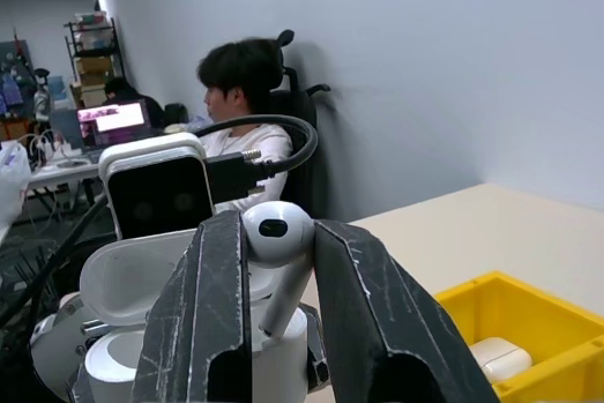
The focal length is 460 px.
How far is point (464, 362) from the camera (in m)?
0.061
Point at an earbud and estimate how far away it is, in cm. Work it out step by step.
Position in the image: (278, 228)
Endpoints: (274, 201), (285, 263)
Apparent size = sqrt((285 - 274)^2 + (263 - 201)^2) = 63 px
True size: about 1.4 cm
Depth = focal length * true size / apparent size = 460 * 1.4 / 63 = 10.2 cm
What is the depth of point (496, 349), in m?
0.384
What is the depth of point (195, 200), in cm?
19.4
